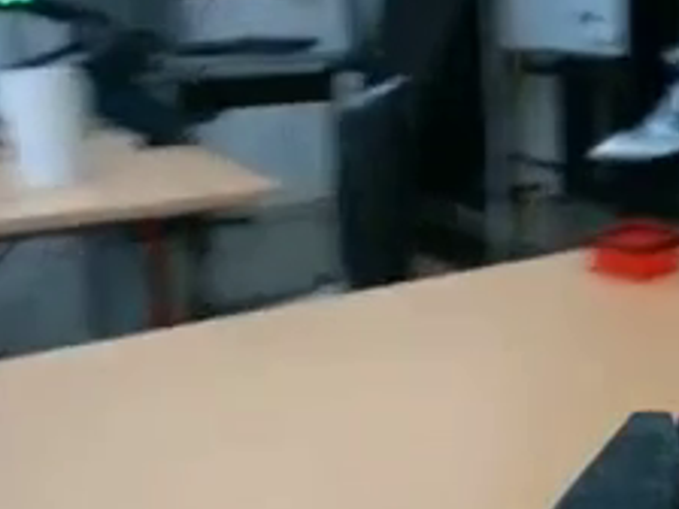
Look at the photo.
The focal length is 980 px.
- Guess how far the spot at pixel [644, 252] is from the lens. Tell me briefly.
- I'd say 1.35 m.
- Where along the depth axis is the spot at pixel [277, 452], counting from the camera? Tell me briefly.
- About 0.89 m from the camera.
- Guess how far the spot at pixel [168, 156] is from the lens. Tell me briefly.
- Estimated at 2.76 m.
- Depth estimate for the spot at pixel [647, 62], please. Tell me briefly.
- I'd estimate 3.59 m.
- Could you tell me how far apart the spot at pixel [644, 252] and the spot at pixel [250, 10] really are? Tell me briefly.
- My estimate is 2.20 m.
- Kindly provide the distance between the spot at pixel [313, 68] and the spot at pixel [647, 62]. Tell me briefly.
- About 1.28 m, straight-line.
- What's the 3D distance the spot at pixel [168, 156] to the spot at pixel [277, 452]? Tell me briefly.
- Close to 1.96 m.
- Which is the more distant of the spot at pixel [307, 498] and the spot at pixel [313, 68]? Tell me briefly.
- The spot at pixel [313, 68] is farther.
